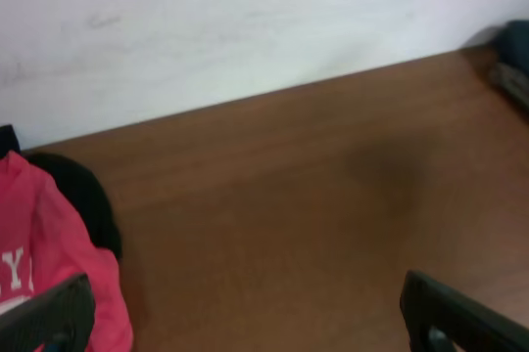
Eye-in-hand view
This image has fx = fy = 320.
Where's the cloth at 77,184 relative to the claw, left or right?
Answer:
Left.
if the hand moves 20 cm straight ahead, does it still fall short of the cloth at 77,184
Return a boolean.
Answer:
True
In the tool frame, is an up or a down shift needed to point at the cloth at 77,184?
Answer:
Down.
